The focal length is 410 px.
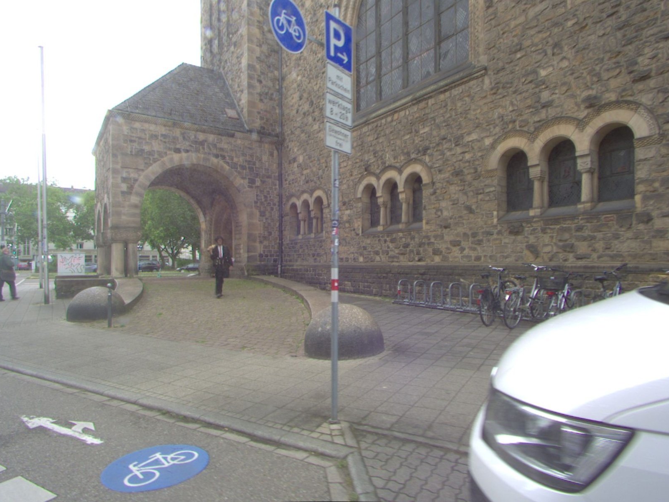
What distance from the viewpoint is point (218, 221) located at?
22.4 m

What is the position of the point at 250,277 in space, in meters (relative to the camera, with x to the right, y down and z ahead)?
(-3.71, 1.15, 18.12)

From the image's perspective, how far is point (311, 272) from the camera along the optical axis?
55.4ft

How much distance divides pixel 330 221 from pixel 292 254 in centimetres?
339

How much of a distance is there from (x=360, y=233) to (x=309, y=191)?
3874mm

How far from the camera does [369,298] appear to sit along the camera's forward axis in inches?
526

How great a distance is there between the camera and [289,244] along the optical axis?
18735mm

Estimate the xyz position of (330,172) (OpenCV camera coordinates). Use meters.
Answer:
(-0.14, -2.93, 16.08)

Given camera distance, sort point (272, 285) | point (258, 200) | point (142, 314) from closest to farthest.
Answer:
1. point (142, 314)
2. point (272, 285)
3. point (258, 200)

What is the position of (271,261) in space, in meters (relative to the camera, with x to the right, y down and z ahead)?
(-2.92, 0.45, 18.99)

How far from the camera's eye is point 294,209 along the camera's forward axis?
18.9 meters

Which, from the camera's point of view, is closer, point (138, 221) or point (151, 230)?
point (138, 221)

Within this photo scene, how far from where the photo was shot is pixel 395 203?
13591 millimetres

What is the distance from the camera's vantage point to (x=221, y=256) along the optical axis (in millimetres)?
13155

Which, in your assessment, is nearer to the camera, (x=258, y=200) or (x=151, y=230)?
(x=258, y=200)

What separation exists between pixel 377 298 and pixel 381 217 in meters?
3.08

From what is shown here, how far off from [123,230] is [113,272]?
1.64m

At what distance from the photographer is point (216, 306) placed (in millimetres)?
11055

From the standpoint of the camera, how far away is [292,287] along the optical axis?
13.7 metres

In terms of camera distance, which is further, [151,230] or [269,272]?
[151,230]

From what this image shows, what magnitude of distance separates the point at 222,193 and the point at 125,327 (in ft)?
39.8

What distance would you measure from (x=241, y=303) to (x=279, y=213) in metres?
8.14

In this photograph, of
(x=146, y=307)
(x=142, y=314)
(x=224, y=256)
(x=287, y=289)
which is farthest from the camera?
(x=287, y=289)
